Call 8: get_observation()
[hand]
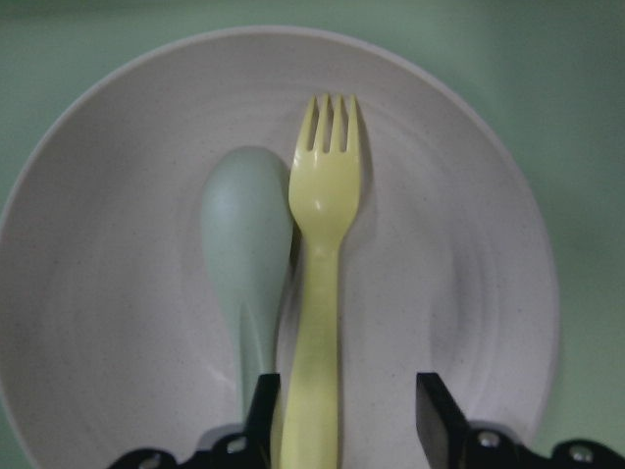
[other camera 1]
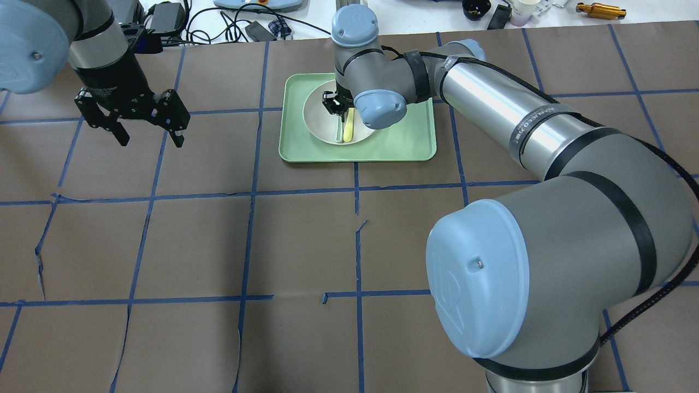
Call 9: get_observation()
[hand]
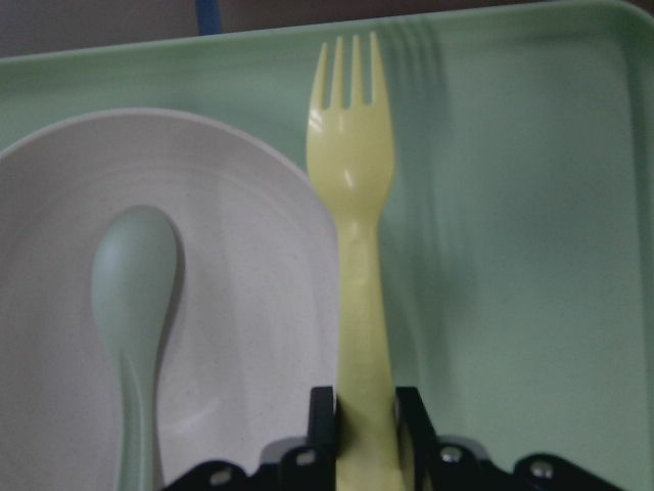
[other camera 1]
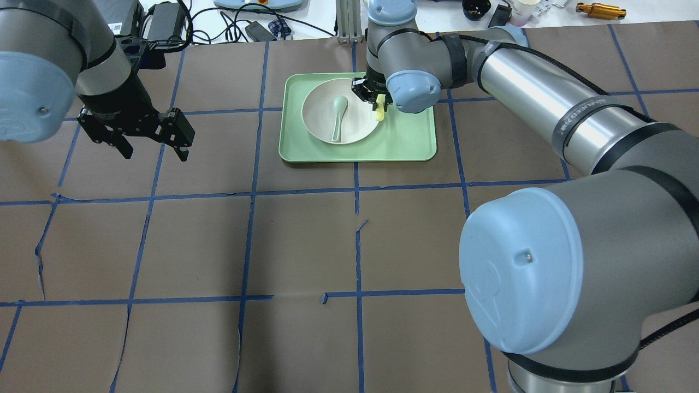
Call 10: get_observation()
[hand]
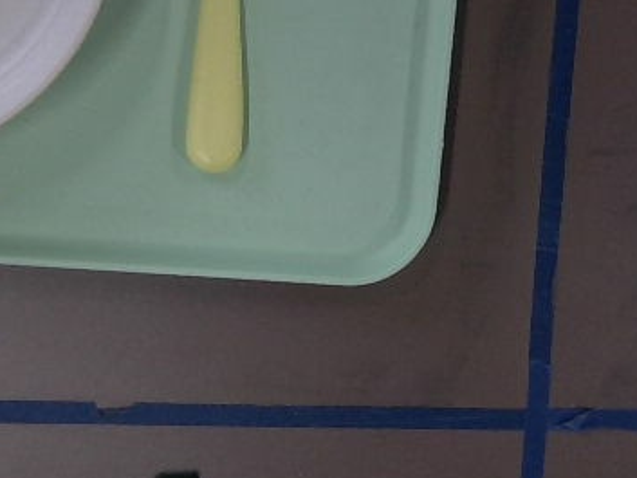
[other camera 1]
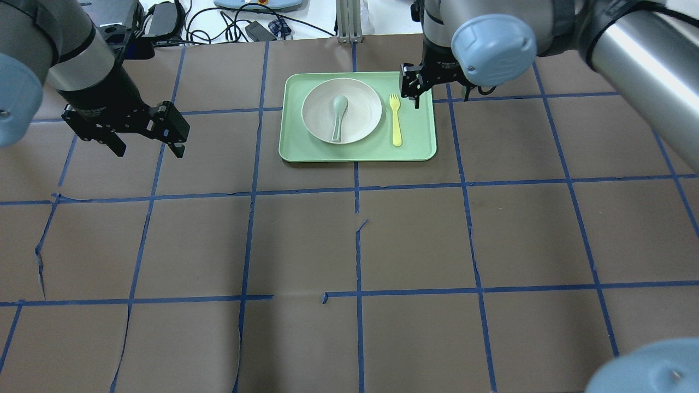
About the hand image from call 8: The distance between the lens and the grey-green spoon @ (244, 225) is seventeen centimetres.
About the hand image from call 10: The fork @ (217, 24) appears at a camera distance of thirty-three centimetres.
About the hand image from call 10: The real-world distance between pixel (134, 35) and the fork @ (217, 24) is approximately three centimetres.
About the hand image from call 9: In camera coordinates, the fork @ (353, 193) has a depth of sixteen centimetres.
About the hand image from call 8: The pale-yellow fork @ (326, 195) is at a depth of seventeen centimetres.
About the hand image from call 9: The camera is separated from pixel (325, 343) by twenty-one centimetres.
